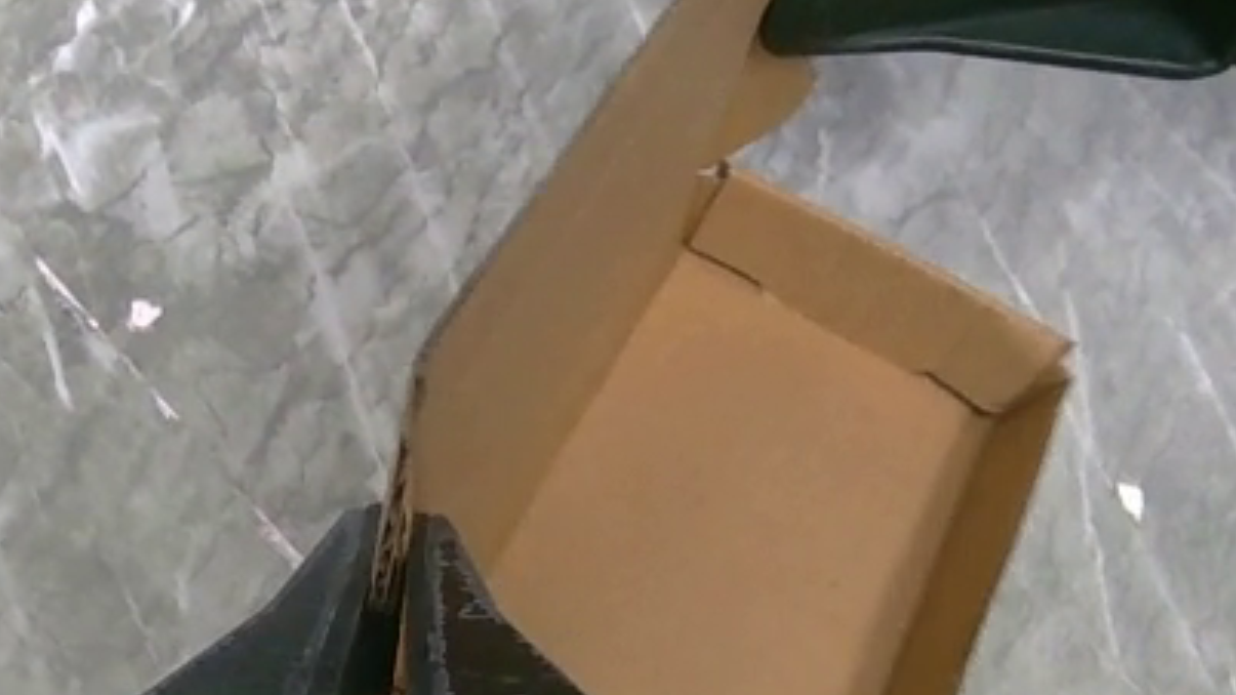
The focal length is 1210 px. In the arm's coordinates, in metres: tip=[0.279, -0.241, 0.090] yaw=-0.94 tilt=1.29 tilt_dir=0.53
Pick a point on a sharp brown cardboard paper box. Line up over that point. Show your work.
Sharp brown cardboard paper box: pixel (727, 438)
Going straight down, the gripper lands at: (271, 650)
Gap right in the picture ≈ 0.094 m
Gap up in the picture ≈ 0.050 m
Picture right, in the arm's axes = (cos(yaw), sin(yaw)) = (cos(-0.94), sin(-0.94)) = (0.590, -0.808)
Picture up, in the arm's axes = (-sin(yaw), cos(yaw)) = (0.808, 0.590)
Move = gap right * picture right + gap up * picture up = 0.094 * (0.590, -0.808) + 0.050 * (0.808, 0.590) = (0.096, -0.046) m
New position = tip + move = (0.279, -0.241) + (0.096, -0.046) = (0.375, -0.287) m
Distance to move = sqrt(0.096^2 + (-0.046)^2) = 0.106 m
Lined up to begin with (within 0.02 m)? 0.106 >= 0.02, so no
